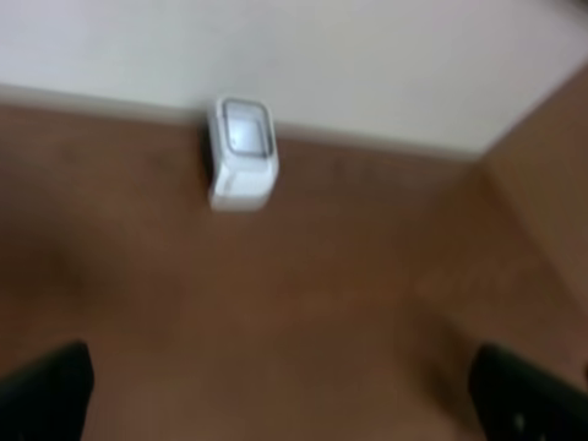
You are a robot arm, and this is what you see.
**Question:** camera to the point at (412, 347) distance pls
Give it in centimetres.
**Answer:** 58.0 centimetres.

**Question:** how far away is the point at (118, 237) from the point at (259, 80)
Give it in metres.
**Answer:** 0.316 metres.

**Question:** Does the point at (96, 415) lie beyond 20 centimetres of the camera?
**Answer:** Yep.

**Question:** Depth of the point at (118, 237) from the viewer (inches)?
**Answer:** 17.6 inches.

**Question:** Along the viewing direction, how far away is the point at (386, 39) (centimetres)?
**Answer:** 62.0 centimetres.

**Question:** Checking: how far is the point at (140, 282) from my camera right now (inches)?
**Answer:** 17.0 inches.

